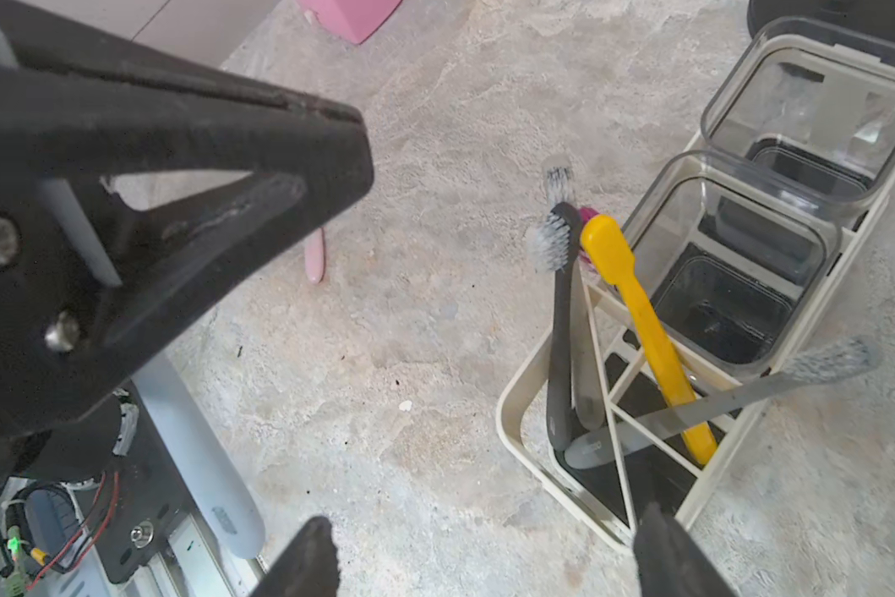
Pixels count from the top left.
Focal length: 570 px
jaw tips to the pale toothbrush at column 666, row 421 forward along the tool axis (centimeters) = 11.8
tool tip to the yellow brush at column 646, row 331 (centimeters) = 13.1
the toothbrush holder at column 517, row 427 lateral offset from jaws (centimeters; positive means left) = -1.1
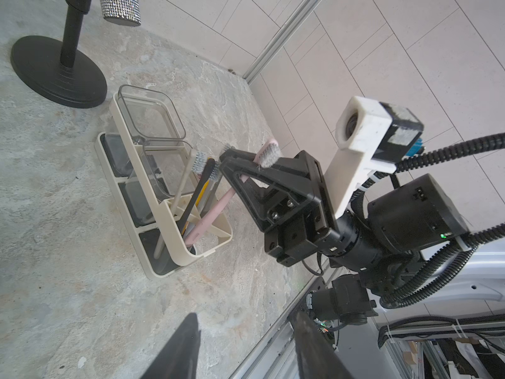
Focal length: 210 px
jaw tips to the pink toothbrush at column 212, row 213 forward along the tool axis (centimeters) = 15.0
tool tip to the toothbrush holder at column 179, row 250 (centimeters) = 16.6
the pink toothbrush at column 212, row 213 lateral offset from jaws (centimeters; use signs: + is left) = +4.1
